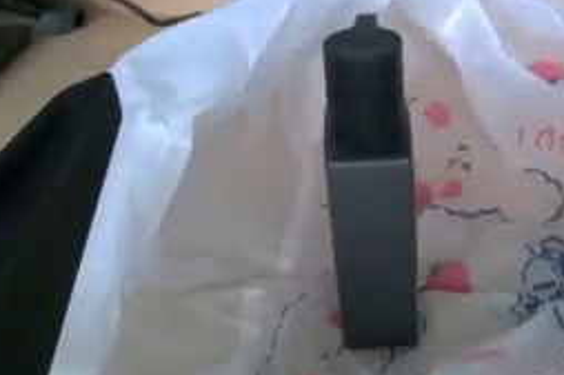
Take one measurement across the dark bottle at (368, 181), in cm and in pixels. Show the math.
True size: about 3.2 cm
Endpoints: (326, 185), (413, 178)
Size in pixels = sqrt((413 - 326)^2 + (185 - 178)^2) = 87 px
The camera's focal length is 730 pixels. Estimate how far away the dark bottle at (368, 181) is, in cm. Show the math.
Distance = focal length * true size / size in pixels = 730 * 3.2 / 87 = 26.9 cm
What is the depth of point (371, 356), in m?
0.310
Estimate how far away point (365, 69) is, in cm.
26.0
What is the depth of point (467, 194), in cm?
39.9
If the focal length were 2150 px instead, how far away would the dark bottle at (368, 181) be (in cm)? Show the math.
Distance = focal length * true size / size in pixels = 2150 * 3.2 / 87 = 79.1 cm
